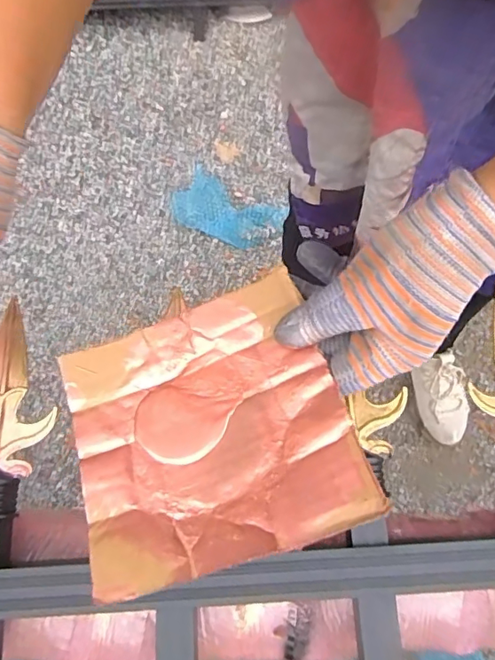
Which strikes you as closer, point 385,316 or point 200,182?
point 385,316

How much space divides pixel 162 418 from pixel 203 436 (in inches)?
1.11

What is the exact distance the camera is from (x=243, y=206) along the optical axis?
1.18 m

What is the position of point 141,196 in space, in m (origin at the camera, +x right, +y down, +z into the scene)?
(-0.248, -0.313, 1.193)

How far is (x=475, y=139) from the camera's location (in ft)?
1.24

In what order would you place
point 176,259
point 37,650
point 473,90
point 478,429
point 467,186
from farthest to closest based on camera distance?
1. point 176,259
2. point 478,429
3. point 37,650
4. point 473,90
5. point 467,186

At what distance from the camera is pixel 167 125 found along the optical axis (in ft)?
4.09

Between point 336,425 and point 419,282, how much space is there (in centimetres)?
8.5

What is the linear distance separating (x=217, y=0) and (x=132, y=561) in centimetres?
142.6

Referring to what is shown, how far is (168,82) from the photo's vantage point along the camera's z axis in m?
1.29

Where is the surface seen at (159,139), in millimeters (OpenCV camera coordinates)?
(-214, -461, 1235)

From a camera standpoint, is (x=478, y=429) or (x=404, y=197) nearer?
(x=404, y=197)

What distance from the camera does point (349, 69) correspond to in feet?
1.30

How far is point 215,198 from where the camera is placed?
3.878 feet

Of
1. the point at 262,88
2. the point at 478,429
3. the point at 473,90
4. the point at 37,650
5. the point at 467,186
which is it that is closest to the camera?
the point at 467,186

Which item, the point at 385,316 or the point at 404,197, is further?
the point at 404,197

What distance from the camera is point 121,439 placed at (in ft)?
0.99

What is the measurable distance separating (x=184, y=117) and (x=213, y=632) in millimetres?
1166

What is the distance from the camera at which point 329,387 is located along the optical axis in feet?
0.92

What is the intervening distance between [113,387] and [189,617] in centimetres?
16.7

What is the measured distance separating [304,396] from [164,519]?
0.10m

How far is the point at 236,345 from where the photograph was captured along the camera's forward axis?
1.029 feet

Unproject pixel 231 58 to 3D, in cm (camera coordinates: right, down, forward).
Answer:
(-4.2, -70.1, 131.7)
